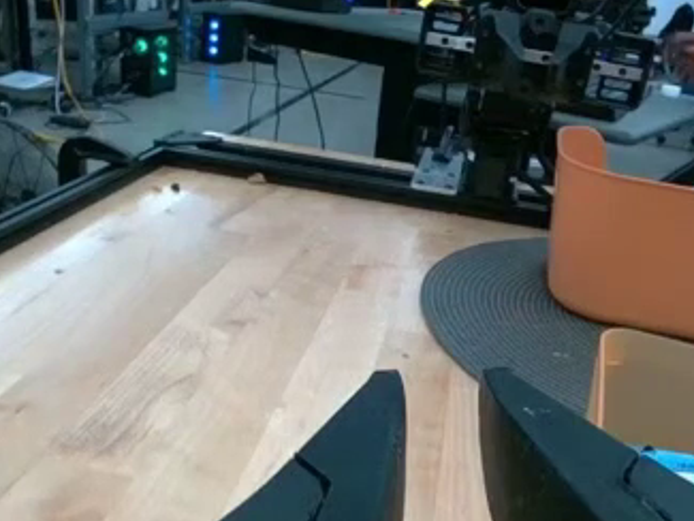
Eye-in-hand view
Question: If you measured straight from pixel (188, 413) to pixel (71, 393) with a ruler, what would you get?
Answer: 6.5 cm

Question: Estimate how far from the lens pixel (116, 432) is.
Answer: 35.0 cm

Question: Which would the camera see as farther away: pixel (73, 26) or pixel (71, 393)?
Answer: pixel (73, 26)

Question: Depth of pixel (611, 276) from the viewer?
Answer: 49.3 cm

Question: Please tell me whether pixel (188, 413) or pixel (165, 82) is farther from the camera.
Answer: pixel (165, 82)

